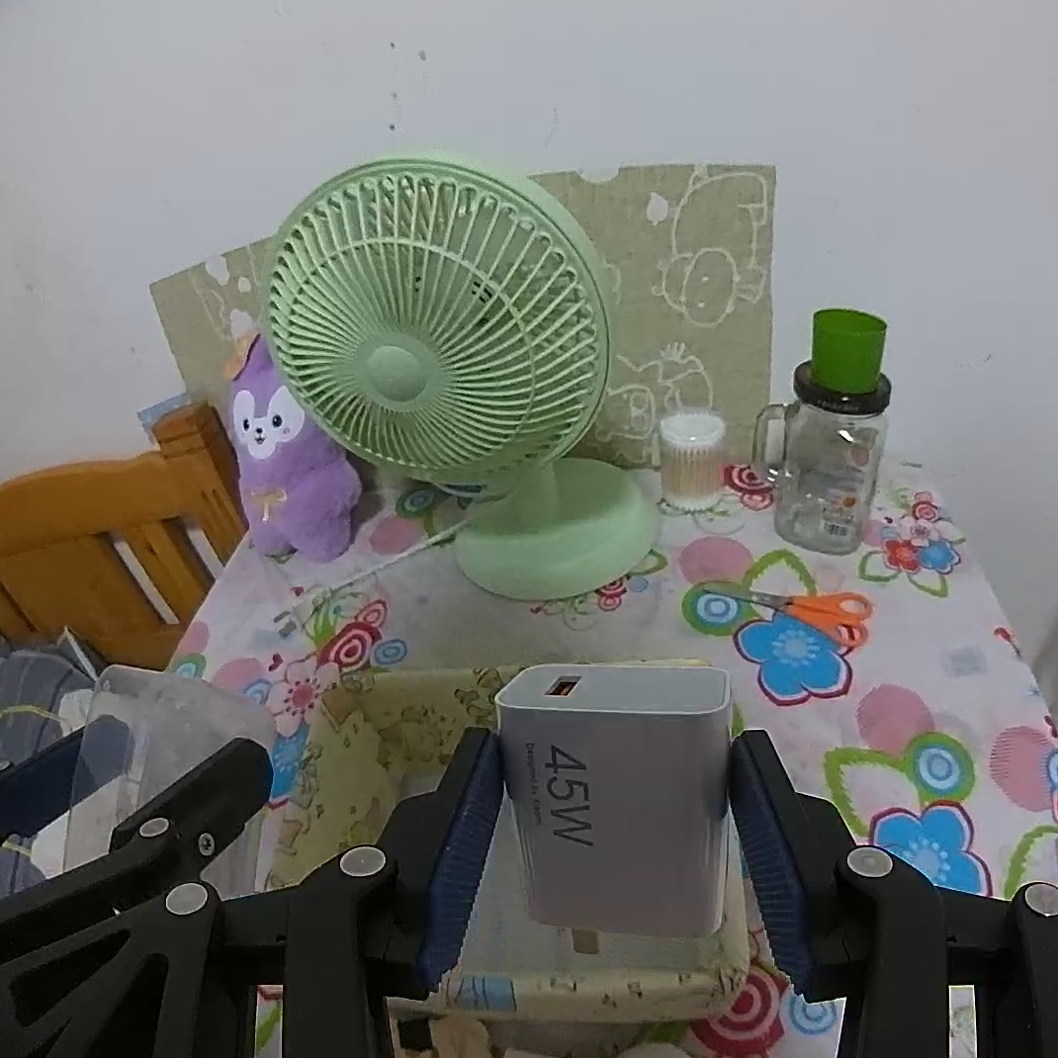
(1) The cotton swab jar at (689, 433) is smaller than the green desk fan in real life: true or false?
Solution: True.
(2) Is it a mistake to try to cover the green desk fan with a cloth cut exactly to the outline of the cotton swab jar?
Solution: Yes.
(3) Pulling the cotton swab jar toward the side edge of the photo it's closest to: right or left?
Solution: Right.
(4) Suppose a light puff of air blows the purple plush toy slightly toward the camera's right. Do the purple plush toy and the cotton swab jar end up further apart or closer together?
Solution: Closer together.
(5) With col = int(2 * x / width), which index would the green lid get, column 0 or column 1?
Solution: Column 1.
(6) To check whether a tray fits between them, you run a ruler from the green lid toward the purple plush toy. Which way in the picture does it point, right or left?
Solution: Left.
